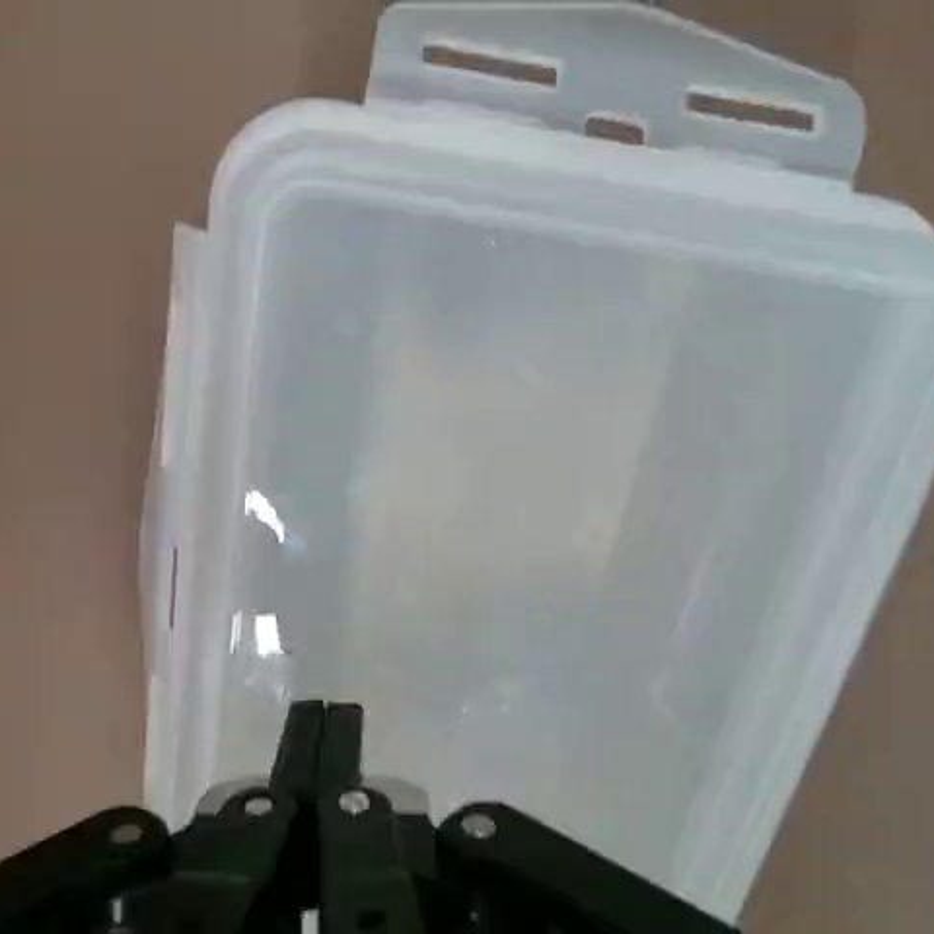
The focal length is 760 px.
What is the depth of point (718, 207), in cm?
13.4
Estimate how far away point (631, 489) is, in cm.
25.5
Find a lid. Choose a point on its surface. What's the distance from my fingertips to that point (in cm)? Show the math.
Where the fingertips would meet: at (331, 734), depth ≈ 15.6 cm
Lid: at (557, 429), depth ≈ 25.1 cm
Forward = object depth − fingertip depth = 25.1 − 15.6 = 9.5 cm
Right of the fingertips ≈ 7.0 cm
Down from the fingertips ≈ -6.8 cm
Total distance = √(forward² + right² + down²) = √(9.5² + 7.0² + (-6.8)²) = 13.6 cm
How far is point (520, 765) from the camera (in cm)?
28.6
